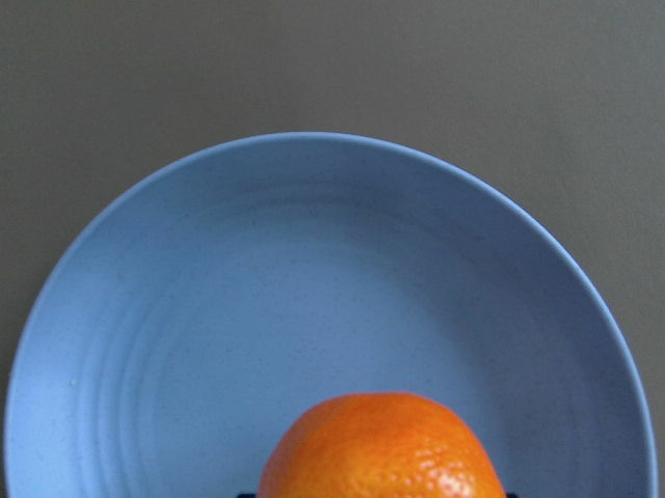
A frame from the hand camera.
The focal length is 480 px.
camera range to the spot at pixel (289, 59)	198 millimetres
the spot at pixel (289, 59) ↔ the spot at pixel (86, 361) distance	146 millimetres
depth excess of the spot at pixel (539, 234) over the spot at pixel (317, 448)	36 millimetres
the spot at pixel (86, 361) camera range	189 millimetres
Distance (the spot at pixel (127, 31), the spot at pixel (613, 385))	238 millimetres
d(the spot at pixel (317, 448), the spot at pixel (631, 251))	135 millimetres
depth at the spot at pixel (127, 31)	209 millimetres
